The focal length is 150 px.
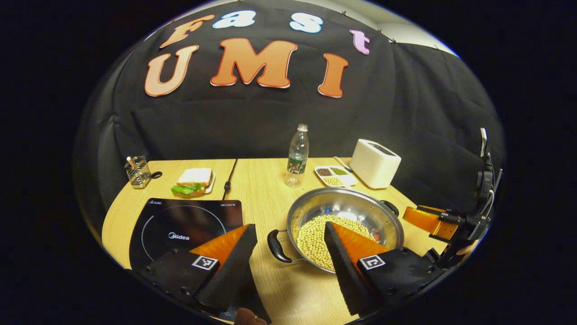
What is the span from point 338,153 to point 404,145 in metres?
0.465

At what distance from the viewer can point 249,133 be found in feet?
1.919

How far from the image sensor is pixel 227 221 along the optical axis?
10.37 inches

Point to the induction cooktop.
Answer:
(180, 225)

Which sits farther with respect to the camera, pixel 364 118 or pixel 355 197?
pixel 364 118

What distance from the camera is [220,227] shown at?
0.799 ft

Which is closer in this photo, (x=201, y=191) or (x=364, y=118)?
(x=201, y=191)

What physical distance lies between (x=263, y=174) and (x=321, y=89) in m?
0.457

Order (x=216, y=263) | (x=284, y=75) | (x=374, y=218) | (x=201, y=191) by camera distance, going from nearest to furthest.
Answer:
(x=216, y=263), (x=374, y=218), (x=201, y=191), (x=284, y=75)

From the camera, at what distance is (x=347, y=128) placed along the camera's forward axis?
0.609 metres

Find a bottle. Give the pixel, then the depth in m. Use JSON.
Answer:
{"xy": [298, 156], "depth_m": 0.453}

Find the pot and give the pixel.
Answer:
(346, 225)

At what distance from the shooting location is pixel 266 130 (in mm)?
586

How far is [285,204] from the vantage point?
39.7cm

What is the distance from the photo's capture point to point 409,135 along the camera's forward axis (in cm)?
62.4

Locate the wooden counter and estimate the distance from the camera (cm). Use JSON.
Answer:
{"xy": [265, 180], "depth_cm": 50.1}

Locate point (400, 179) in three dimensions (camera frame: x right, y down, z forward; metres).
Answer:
(0.771, 0.121, 0.771)

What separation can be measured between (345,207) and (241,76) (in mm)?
630

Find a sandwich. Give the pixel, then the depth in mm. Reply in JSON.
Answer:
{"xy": [194, 180], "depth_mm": 387}

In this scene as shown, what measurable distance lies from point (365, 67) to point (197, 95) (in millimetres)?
765

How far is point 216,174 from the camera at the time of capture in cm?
48.9

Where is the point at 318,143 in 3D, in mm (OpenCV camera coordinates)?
(139, -106, 637)
